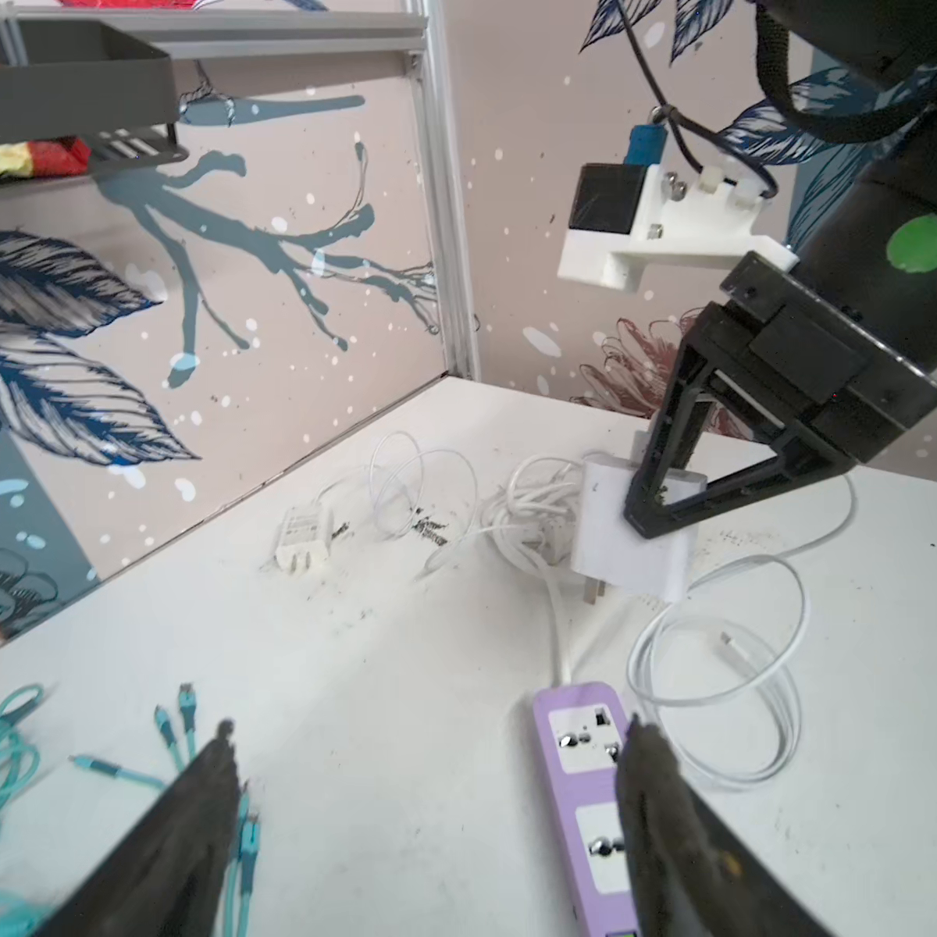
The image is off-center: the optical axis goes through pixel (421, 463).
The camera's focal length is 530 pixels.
Where is the purple power strip located with respect to the camera? Answer as x, y, z in cm, with axes x right, y up, z backward.
=> (8.7, -13.4, -29.3)
Express the white plug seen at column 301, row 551's location in a fingertip-centered frame whose axes match the camera (x right, y up, z backward). Units: cm.
=> (-10.6, -2.8, -37.9)
